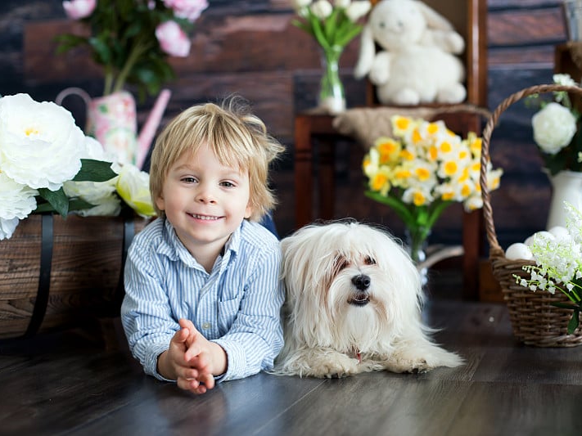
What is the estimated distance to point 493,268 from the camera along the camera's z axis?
1.65 meters

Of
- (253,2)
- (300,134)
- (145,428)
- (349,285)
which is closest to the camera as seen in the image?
(145,428)

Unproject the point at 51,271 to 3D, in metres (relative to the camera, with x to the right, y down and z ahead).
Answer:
(-0.48, 0.11, 1.54)

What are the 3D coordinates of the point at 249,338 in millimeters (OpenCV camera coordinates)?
(-76, 218, 1378)

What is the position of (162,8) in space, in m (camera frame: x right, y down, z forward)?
(-0.45, -0.74, 2.68)

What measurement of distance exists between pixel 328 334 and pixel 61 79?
2.33 metres

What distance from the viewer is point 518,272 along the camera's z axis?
1582mm

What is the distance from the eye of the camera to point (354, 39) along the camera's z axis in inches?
115

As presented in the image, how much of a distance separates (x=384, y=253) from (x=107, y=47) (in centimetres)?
167

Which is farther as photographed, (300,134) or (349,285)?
(300,134)

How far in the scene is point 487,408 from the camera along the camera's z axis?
3.85 ft

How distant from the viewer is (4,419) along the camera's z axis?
1.16m

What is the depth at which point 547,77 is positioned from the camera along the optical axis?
2.75m

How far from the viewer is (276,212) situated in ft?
10.0

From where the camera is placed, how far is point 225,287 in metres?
1.44

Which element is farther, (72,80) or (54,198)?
(72,80)

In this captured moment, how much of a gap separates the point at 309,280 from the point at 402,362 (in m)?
0.23

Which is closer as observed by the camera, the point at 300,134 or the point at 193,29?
the point at 300,134

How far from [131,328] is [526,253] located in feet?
2.71

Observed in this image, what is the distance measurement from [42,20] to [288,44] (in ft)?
3.61

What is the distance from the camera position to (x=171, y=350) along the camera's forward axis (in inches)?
50.0

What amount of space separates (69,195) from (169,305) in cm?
35

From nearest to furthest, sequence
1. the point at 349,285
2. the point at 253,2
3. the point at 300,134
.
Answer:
the point at 349,285
the point at 300,134
the point at 253,2
